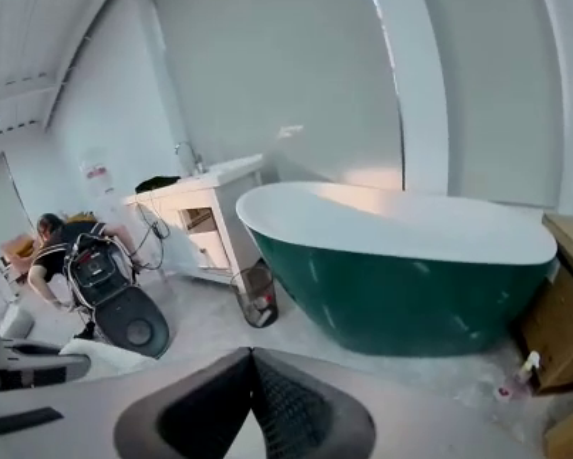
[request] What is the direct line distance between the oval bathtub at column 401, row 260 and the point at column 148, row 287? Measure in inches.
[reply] 72 inches.
